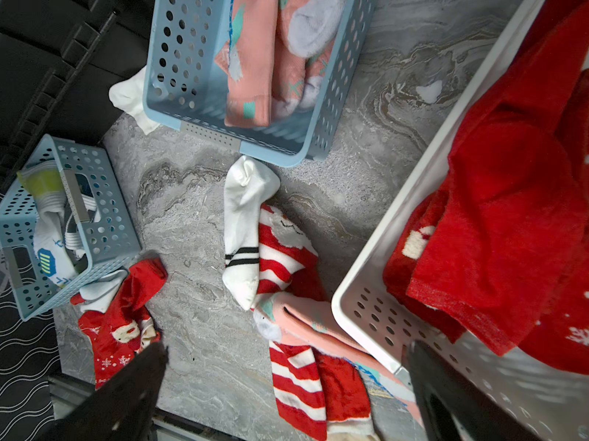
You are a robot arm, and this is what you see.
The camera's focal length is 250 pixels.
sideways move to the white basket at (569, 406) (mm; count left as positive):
-232
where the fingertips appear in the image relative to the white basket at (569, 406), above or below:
above
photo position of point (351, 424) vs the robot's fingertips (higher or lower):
lower
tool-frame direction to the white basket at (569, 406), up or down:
down
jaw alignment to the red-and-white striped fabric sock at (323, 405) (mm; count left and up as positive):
[-38, -220]
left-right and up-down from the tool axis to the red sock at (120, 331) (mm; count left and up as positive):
[276, -247]
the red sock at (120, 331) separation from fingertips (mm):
428
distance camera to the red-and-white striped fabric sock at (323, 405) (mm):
283
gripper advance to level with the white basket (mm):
58
